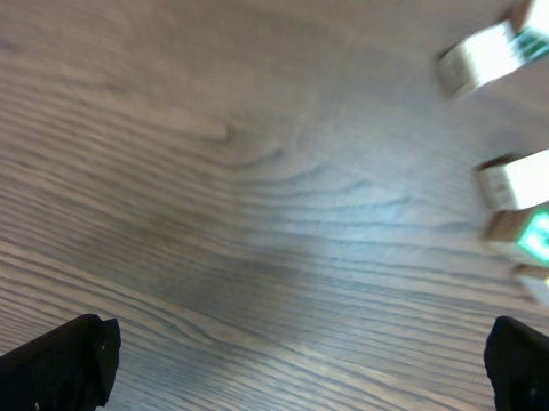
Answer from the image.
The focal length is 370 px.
Prompt: How far does the hand have to reach forward to get level with the cube seen at <522, 183>? Reply in plain English.
Response: I'd say 5.7 inches.

Prompt: Does the cube seen at <522, 183> lie left or right of the jaws? Reply in plain English.
Response: Pretty sure it's right.

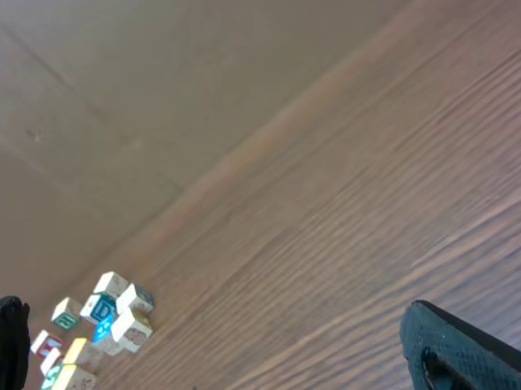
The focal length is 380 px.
Prompt: How far does the hand have to reach forward to get level with the cube seen at <130, 327>? Reply in plain English.
Response: I'd say 8.8 inches.

Prompt: Does the cube seen at <130, 327> lie left or right of the jaws? Reply in plain English.
Response: Pretty sure it's left.

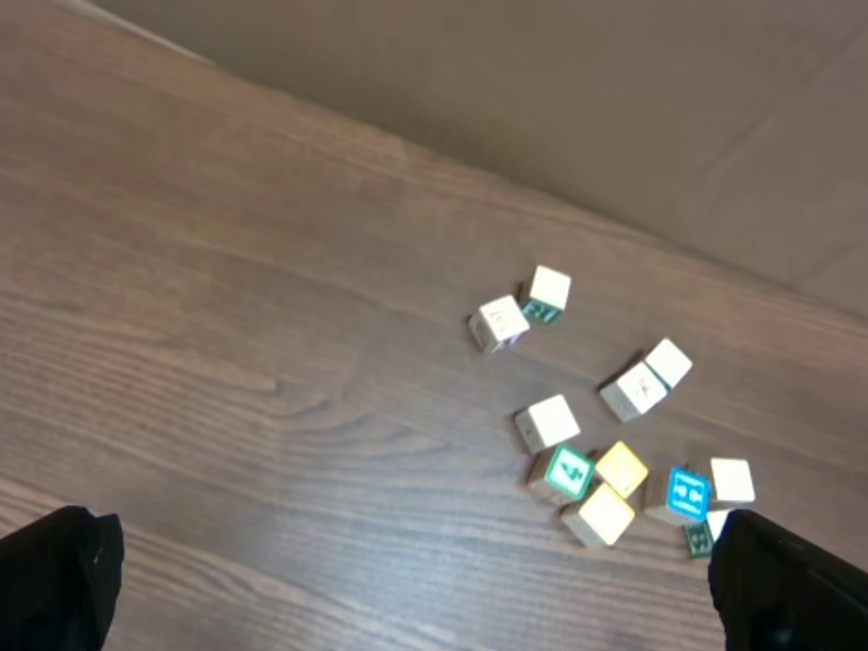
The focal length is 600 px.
Prompt: How far does the hand have to reach forward to get level with the cube seen at <561, 469>? Reply in plain English.
Response: I'd say 10.1 inches.

Prompt: Does the cube seen at <561, 469> lie left or right of the jaws? Reply in plain English.
Response: Pretty sure it's right.

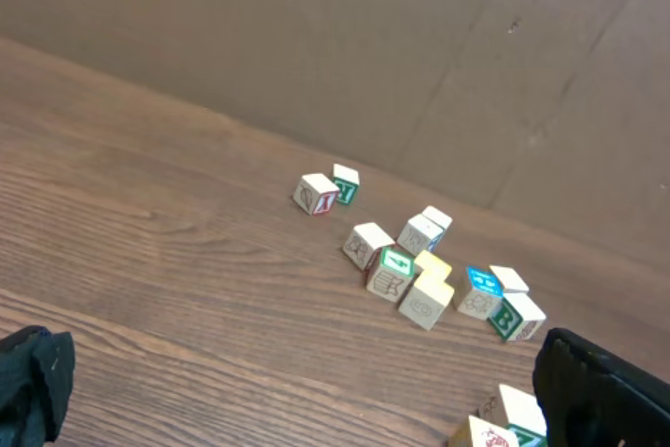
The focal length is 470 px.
Prompt: How far does the hand have to reach forward to get level with the cube seen at <315, 194>? Reply in plain English.
Response: I'd say 13.7 inches.

Prompt: Does the cube seen at <315, 194> lie left or right of the jaws? Reply in plain English.
Response: Pretty sure it's right.

